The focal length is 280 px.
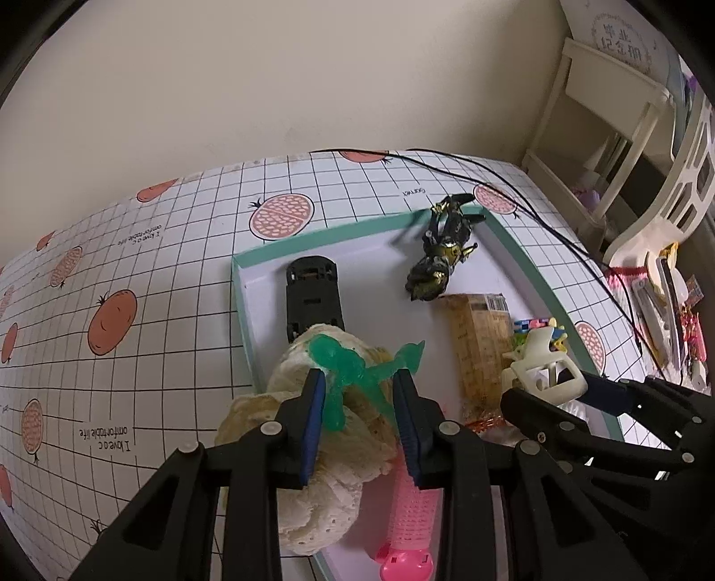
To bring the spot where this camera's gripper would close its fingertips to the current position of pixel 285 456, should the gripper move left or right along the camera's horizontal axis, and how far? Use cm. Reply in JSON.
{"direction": "left", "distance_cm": 2.0}

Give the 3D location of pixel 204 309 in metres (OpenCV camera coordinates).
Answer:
(-0.119, 0.002, 0.191)

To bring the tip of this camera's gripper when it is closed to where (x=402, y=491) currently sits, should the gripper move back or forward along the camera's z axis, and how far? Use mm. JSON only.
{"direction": "back", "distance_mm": 20}

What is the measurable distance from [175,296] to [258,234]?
3.67 inches

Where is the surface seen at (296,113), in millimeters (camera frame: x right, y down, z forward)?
(-87, -282, 321)

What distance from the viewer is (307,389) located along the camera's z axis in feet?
0.317

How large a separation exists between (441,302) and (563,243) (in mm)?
224

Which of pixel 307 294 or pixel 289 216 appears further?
pixel 289 216

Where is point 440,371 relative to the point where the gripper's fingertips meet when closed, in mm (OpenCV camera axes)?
(57, 9, 46)

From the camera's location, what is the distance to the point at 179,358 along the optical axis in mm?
169

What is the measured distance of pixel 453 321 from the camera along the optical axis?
185 mm

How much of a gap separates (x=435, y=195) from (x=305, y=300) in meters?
0.205

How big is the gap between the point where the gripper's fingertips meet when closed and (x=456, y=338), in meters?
0.086

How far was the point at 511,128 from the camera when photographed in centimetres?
36.8

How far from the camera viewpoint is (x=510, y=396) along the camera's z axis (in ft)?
0.395

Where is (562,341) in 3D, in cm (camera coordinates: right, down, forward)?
(17.2, 2.8, 18.0)

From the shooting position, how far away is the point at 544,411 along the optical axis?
3.82 inches

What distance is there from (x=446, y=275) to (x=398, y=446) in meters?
0.121

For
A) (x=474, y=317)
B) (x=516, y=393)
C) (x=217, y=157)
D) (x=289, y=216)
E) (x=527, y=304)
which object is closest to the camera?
(x=516, y=393)

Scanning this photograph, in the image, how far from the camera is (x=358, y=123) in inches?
13.87

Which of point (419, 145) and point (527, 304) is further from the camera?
point (419, 145)

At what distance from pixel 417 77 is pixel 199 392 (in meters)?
0.464

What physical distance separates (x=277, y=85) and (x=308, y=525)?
0.449 metres

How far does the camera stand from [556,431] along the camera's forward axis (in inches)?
3.20

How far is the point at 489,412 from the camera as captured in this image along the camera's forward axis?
0.478ft

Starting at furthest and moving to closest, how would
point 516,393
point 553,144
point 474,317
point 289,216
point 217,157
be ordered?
1. point 553,144
2. point 217,157
3. point 289,216
4. point 474,317
5. point 516,393

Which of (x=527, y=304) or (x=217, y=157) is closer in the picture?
(x=527, y=304)
